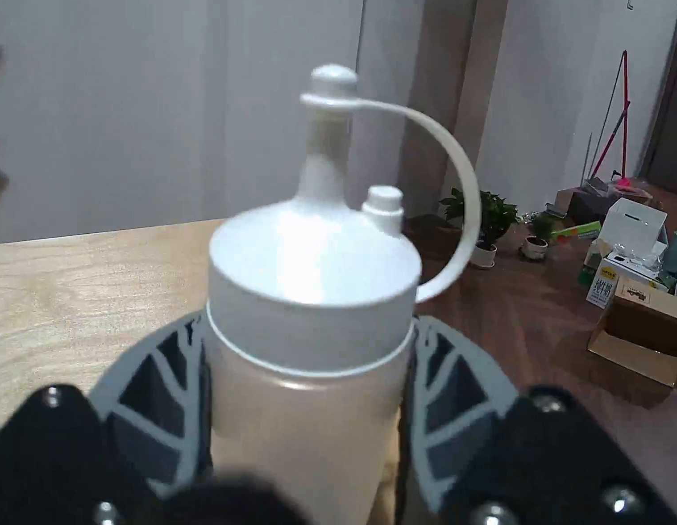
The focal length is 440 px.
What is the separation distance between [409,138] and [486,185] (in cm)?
50.5

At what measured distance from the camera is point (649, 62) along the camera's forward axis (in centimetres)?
313.7

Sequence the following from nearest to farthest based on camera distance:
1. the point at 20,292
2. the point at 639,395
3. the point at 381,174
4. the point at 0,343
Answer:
1. the point at 0,343
2. the point at 20,292
3. the point at 639,395
4. the point at 381,174

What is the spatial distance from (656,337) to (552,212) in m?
1.333

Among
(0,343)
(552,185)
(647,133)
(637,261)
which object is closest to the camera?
(0,343)

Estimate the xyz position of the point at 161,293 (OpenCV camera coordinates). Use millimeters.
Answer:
(-113, 22, 274)

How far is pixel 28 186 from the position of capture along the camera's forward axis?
1287 mm

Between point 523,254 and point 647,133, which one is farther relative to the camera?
point 647,133

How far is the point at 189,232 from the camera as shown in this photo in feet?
1.138

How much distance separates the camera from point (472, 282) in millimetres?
1838

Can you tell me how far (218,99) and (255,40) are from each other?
230 mm

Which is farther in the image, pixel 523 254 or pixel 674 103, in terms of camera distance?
pixel 674 103

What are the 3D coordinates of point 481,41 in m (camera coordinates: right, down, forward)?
(0.695, -1.029, 1.924)

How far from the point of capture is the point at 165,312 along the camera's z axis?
260 millimetres

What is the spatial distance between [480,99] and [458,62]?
21.9 cm

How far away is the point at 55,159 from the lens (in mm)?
1292

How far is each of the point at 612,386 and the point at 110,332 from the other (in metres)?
1.548

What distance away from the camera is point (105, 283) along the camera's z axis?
0.274 m

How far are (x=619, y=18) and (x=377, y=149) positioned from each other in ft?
7.319

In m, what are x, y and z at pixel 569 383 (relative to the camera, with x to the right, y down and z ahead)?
(0.718, 0.385, 1.366)

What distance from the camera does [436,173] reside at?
228.7cm

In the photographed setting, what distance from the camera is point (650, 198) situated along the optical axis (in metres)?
2.813

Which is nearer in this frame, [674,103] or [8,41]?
[8,41]
